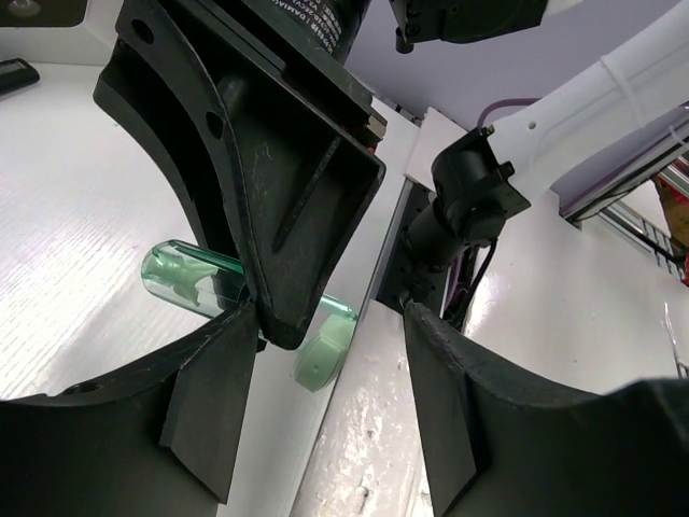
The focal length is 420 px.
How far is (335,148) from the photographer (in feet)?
0.503

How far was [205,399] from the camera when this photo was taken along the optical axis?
0.309 ft

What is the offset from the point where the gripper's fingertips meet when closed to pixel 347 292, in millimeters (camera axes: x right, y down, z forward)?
(6, 11, 257)

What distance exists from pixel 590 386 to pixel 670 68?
1.211 feet

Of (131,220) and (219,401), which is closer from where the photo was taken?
(219,401)

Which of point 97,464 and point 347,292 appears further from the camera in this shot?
point 347,292

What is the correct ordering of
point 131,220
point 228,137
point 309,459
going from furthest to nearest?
point 131,220 → point 309,459 → point 228,137

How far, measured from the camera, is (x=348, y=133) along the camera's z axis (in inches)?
6.52

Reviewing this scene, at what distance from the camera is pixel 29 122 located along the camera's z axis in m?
0.341

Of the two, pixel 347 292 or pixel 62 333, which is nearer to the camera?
pixel 62 333

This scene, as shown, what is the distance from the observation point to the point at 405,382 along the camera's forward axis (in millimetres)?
382

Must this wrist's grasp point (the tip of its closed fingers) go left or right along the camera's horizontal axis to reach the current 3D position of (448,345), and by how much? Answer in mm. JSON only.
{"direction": "right", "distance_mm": 30}

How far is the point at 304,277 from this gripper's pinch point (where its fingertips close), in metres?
0.015

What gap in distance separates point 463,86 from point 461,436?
0.638 metres

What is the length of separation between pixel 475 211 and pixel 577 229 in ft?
1.379

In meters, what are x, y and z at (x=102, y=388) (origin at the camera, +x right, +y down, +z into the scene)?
(-0.043, 0.022, 0.074)

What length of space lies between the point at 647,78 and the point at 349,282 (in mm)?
284

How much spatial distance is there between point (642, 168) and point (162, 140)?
672 mm

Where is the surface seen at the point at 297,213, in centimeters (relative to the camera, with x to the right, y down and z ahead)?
(-1.8, -1.8, 15.0)

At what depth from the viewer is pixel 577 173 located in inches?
26.09

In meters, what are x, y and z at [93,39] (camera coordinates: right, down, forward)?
(-0.231, -0.204, 0.378)

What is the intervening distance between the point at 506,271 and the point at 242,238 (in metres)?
0.474

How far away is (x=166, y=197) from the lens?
365mm

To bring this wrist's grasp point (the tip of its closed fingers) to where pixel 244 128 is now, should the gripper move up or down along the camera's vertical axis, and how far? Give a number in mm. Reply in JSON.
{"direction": "up", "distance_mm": 62}

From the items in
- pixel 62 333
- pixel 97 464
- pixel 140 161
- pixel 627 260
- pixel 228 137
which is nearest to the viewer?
pixel 97 464

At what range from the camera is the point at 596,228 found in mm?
733

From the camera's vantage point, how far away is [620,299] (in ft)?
2.127
